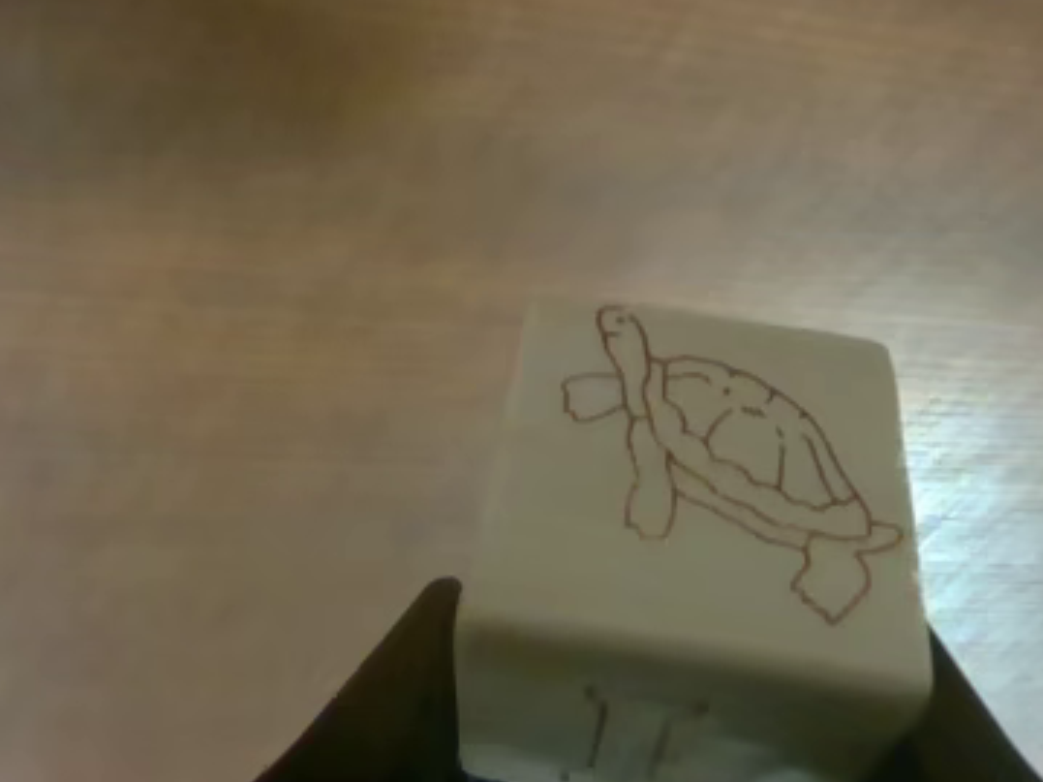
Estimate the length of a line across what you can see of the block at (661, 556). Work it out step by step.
Real size ≈ 3.4 cm
Endpoints: (482, 530), (919, 595)
Size in the image = √((919 − 482)² + (595 − 530)²) = 442 px
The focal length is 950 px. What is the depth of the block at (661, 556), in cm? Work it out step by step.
Distance = focal length × real size / size in the image = 950 × 3.4 / 442 = 7.3 cm
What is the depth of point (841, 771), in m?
0.074
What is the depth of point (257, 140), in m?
0.137
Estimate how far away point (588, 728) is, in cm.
7.2
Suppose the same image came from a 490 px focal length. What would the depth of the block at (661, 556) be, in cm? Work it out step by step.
Distance = focal length × real size / size in the image = 490 × 3.4 / 442 = 3.8 cm
